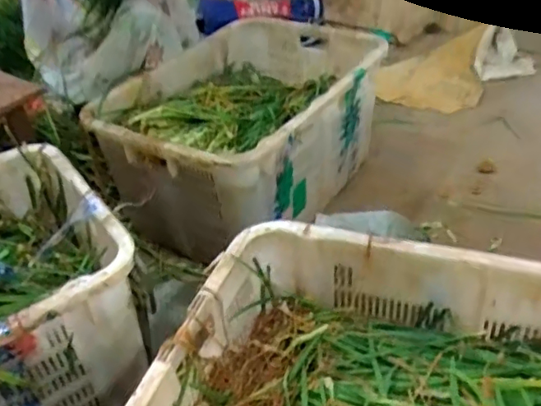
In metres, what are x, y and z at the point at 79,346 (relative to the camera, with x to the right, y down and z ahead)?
(-0.305, 0.229, 0.918)

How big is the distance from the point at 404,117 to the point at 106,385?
124.8 centimetres

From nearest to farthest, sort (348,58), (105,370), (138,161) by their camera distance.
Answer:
(105,370)
(138,161)
(348,58)

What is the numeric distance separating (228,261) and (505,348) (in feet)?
1.382

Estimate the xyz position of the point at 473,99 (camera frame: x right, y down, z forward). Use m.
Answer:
(0.698, -0.354, 1.971)

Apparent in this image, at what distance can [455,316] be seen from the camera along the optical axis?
2.815ft

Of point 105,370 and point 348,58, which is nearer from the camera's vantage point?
point 105,370

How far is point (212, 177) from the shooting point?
1182mm

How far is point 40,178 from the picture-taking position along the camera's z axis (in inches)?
48.23

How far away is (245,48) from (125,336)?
104.8cm

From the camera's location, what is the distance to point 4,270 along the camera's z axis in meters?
1.003

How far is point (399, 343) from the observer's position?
0.835 m

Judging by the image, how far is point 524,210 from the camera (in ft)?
4.760

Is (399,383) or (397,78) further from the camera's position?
(397,78)

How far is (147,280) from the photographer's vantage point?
139.1 centimetres

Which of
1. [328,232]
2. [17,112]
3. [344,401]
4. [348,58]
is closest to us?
[344,401]

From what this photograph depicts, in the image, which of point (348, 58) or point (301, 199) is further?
point (348, 58)

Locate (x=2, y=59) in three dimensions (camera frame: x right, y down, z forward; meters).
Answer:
(-1.134, -0.608, 2.436)

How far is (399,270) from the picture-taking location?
2.771 feet

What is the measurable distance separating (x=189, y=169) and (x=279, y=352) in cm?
48.8

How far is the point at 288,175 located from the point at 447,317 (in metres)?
0.522

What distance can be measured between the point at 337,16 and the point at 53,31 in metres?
1.229

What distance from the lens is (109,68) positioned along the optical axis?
1562 mm
